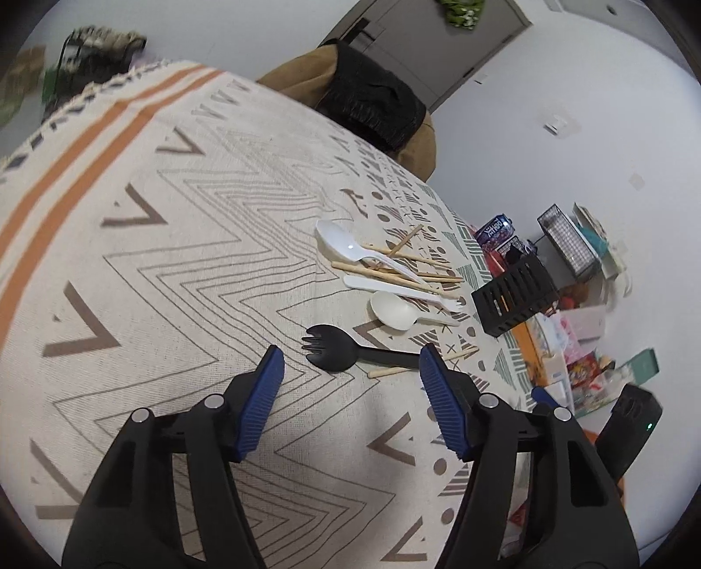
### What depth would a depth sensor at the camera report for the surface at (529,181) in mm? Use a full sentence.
The camera is separated from the surface at (529,181) by 941 millimeters.

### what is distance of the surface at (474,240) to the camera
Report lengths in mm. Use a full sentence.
The surface at (474,240) is at a depth of 543 millimeters.

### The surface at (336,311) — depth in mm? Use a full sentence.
The camera's distance to the surface at (336,311) comes out to 193 millimeters.

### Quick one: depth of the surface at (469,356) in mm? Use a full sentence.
From the lens, the surface at (469,356) is about 286 millimeters away.

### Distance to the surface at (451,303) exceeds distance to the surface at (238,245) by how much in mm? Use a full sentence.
In this image, the surface at (451,303) is behind the surface at (238,245) by roughly 146 millimeters.

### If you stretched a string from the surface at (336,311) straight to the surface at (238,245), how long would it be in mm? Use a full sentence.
The vector from the surface at (336,311) to the surface at (238,245) has a length of 83 millimeters.

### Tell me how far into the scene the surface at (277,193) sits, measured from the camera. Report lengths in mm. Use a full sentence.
The camera's distance to the surface at (277,193) comes out to 225 millimeters.

